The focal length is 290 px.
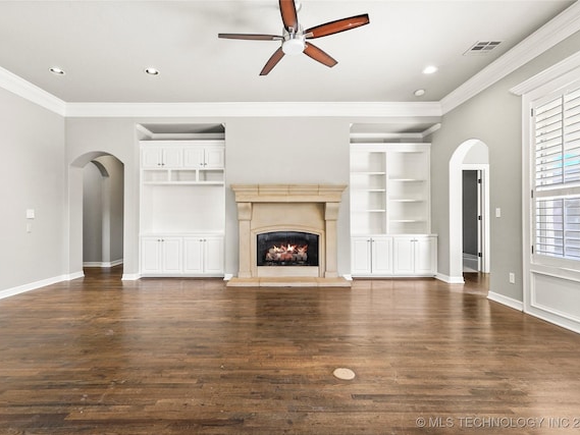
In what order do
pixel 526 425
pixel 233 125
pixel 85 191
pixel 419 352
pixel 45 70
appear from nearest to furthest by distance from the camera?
pixel 526 425
pixel 419 352
pixel 45 70
pixel 233 125
pixel 85 191

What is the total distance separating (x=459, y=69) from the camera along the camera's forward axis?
3.86 meters

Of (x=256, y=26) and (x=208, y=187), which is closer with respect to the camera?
(x=256, y=26)

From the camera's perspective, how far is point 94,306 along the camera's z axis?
3.37 meters

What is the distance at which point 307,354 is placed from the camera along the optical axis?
87.7 inches

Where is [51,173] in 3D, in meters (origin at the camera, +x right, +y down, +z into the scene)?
(-3.85, -0.71, 4.52)

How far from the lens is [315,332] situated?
105 inches

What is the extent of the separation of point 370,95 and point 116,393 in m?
4.74

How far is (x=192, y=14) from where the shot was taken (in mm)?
2702

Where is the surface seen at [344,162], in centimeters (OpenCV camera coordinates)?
(91, -94, 503)

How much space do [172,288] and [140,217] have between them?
1.54 metres

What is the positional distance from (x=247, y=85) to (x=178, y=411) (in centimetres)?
395

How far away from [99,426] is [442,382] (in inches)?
76.6

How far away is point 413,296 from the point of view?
3.96m

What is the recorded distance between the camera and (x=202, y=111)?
4.87 metres

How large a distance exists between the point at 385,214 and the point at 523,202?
217 centimetres

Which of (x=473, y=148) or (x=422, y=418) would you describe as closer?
(x=422, y=418)

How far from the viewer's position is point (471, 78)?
4.11m

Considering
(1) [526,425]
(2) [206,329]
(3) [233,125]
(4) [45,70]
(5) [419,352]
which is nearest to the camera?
(1) [526,425]

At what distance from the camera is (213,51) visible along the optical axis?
10.8 feet

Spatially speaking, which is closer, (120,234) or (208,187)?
(208,187)

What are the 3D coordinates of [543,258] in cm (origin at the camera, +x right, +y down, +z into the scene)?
(262, 42, 316)

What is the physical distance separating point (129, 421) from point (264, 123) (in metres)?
4.40
